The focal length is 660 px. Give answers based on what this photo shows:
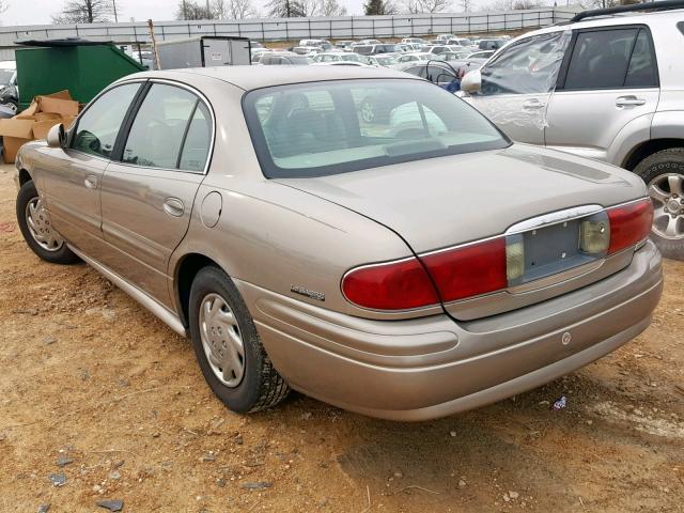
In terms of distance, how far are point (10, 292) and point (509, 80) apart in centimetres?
447

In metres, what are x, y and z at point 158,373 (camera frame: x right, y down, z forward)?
(-0.96, 0.62, 3.47)

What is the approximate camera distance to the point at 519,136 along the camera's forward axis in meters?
5.75

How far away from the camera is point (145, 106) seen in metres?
3.62

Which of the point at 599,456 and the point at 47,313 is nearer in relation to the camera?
the point at 599,456

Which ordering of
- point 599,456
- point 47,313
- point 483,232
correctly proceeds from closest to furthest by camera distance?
point 483,232 < point 599,456 < point 47,313

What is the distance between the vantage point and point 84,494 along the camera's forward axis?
252 cm

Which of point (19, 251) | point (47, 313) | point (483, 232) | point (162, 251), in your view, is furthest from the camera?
point (19, 251)

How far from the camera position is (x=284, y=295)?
7.82 ft

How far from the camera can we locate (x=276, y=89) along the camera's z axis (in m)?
3.11

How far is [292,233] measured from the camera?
2.35 metres

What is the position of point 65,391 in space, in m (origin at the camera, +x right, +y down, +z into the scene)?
(-1.38, 0.68, 3.30)

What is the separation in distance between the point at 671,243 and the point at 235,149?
357cm

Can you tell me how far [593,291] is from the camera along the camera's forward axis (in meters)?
2.51

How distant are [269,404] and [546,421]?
1224mm

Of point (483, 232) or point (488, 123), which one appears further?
point (488, 123)

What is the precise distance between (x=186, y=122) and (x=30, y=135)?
8.98m

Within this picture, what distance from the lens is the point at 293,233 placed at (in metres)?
2.35

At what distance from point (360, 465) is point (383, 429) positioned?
0.28 metres

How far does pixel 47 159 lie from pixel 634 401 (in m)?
3.92

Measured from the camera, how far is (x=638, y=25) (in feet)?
16.7

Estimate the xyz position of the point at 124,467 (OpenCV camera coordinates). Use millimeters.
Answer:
(-883, 857, 2680)
